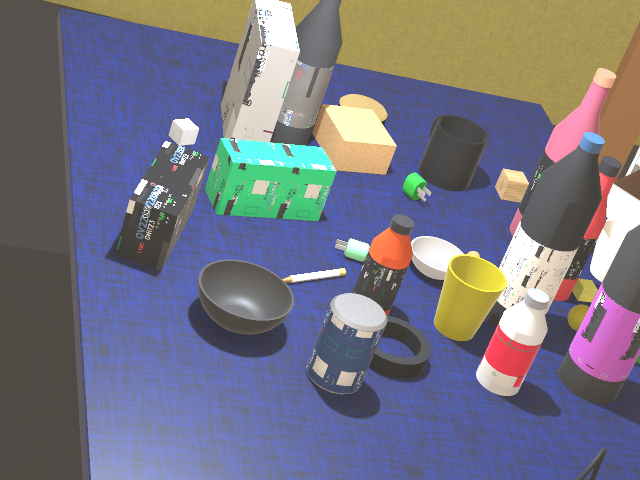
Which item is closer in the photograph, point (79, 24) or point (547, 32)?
point (79, 24)

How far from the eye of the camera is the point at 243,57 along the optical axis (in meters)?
2.258

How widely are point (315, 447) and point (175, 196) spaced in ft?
1.328

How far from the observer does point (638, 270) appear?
1.887 m

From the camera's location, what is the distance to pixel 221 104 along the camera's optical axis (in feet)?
7.773

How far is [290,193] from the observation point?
2.118 metres

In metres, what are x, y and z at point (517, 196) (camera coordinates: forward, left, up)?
(2.407, -0.326, 0.072)

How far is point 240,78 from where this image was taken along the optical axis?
224.6 centimetres

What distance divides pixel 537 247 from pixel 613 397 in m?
0.231

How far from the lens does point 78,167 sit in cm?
208.9

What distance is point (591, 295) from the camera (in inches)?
86.88

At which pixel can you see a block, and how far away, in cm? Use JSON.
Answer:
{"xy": [511, 185], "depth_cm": 239.2}

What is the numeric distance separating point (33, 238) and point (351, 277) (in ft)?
4.998

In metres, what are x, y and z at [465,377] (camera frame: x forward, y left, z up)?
(1.950, -0.194, -0.184)

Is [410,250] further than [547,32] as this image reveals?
No

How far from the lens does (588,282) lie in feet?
7.260

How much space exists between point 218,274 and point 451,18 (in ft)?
9.305

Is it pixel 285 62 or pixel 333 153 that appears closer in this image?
pixel 285 62
